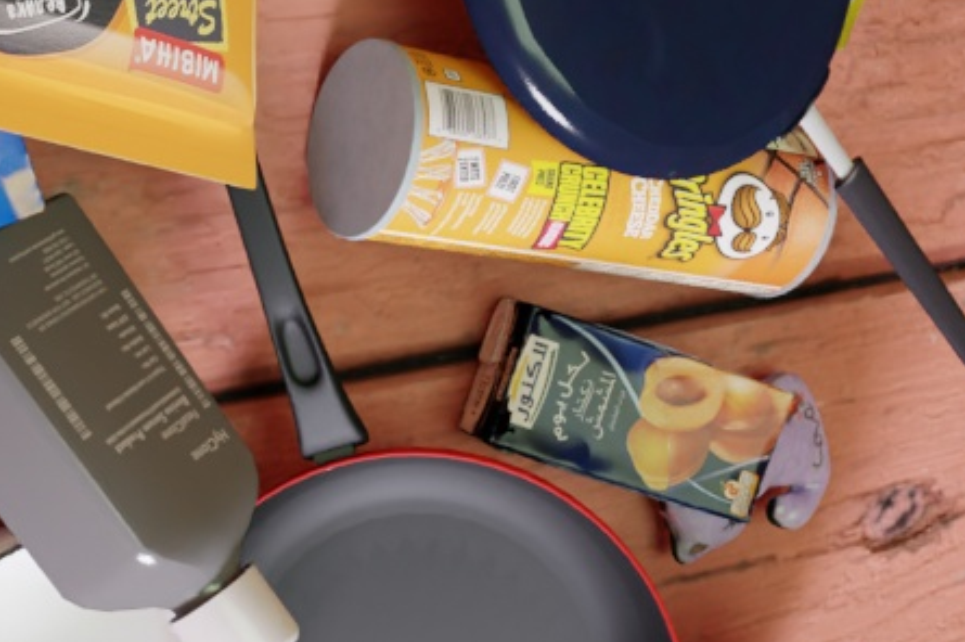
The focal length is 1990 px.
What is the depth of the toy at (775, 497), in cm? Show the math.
Edge pixels: (813, 396), (675, 560)
Physical size across the view ~ 9.9 cm
Apparent size = sqrt((813 - 675)**2 + (560 - 396)**2) = 214 px
Distance from the camera = focal length * physical size / apparent size = 1990 * 9.9 / 214 = 92.1 cm
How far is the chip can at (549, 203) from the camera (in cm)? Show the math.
Edge pixels: (308, 127), (829, 244)
Physical size across the view ~ 21.5 cm
Apparent size = sqrt((829 - 308)**2 + (244 - 127)**2) = 534 px
Distance from the camera = focal length * physical size / apparent size = 1990 * 21.5 / 534 = 80.1 cm
